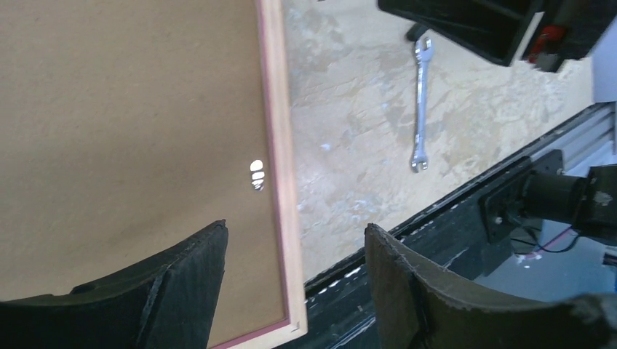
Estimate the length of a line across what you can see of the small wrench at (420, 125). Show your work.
Actual span ~ 12.4 cm
Edge pixels: (419, 170), (424, 49)
Span in pixels = sqrt((424 - 419)**2 + (170 - 49)**2) = 121 px
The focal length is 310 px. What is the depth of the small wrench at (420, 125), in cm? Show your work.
Depth = focal length * actual span / span in pixels = 310 * 12.4 / 121 = 31.8 cm
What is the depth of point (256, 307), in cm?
24.6
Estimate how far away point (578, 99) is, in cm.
49.2
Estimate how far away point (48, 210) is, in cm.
17.5
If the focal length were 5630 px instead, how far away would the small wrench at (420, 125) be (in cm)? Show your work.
Depth = focal length * actual span / span in pixels = 5630 * 12.4 / 121 = 577.0 cm
